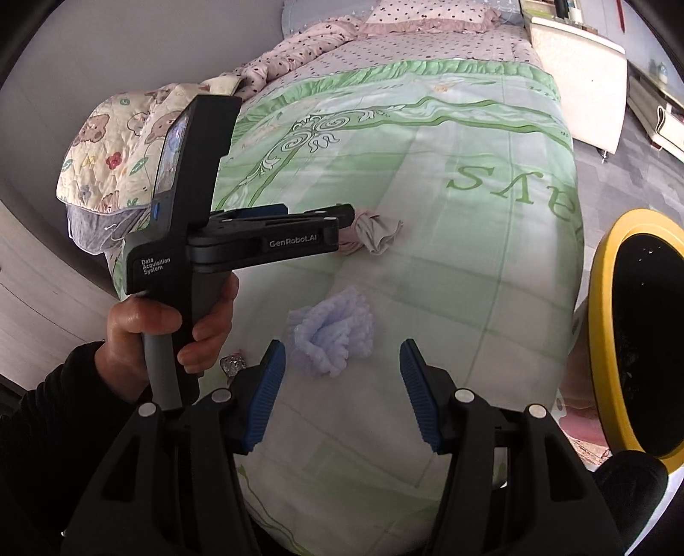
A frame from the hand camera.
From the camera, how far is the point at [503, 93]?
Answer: Roughly 332mm.
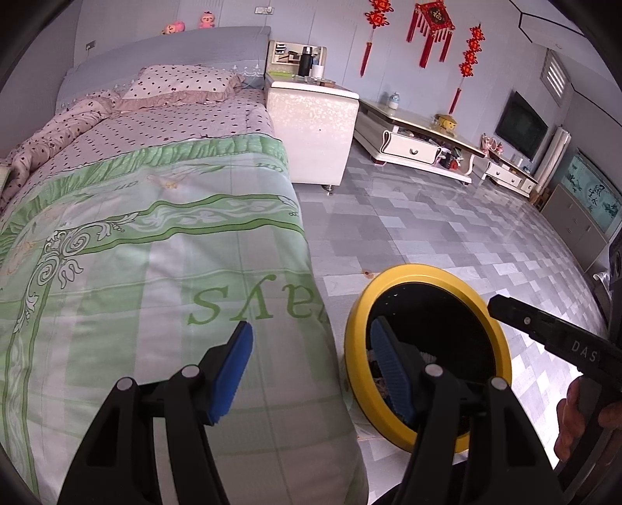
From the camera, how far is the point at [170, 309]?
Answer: Roughly 250mm.
